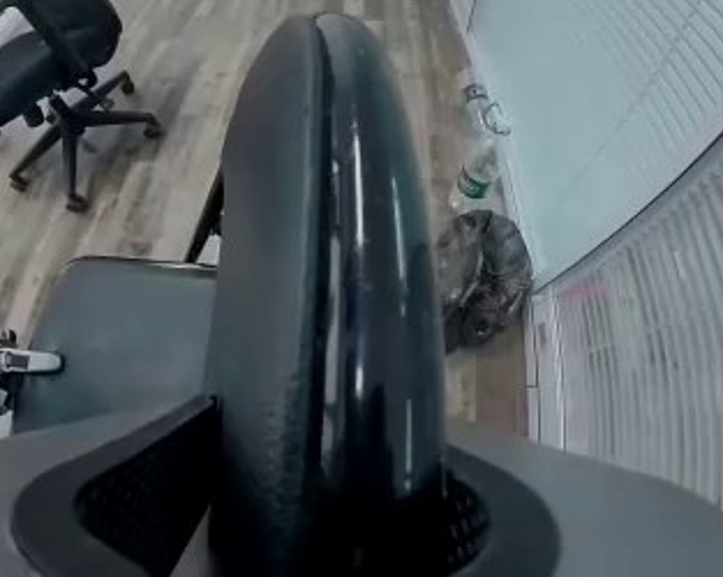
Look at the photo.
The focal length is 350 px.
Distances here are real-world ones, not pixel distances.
The straight-line distance between the spot at <84, 206> and the spot at <33, 414> is 81 cm.
The straight-line distance between the spot at <520, 75> and the spot at <497, 206> is 36 cm.
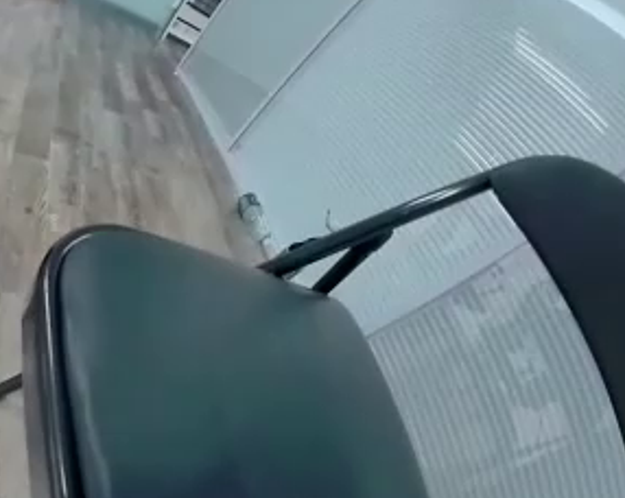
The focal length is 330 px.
The straight-line distance between the spot at <278, 164> and the spot at <335, 226> is 40 cm.
The straight-line distance between the spot at <53, 339> and the spot at <265, 241> is 118 cm.
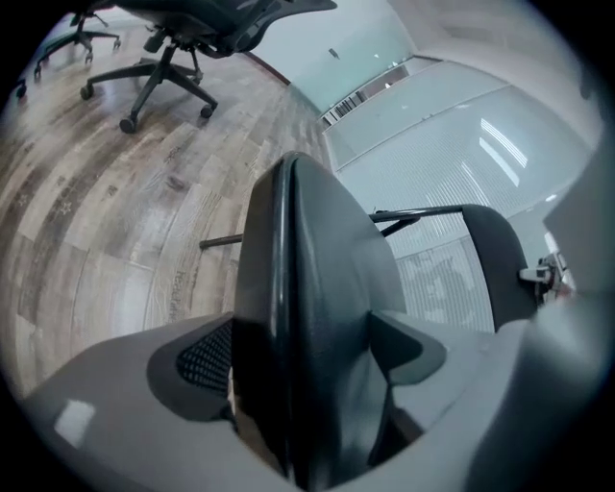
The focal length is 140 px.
The straight-line distance between the spot at <172, 255> and the spot at <193, 168> is 31 cm.
The straight-line distance between the spot at <440, 245> and the spot at <308, 140> is 146 cm.
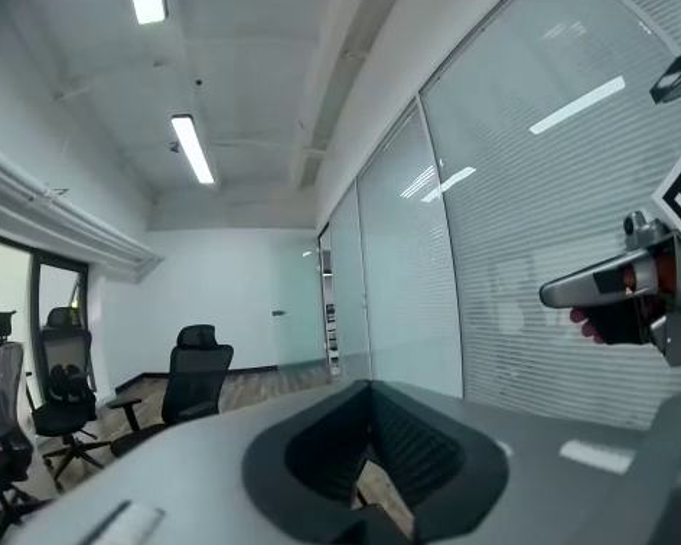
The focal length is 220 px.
The straight-line distance between the spot at <212, 204> and the spot at <227, 170> is 60 cm.
The straight-line distance between the spot at <195, 310> and the spot at <198, 173> is 198 cm.
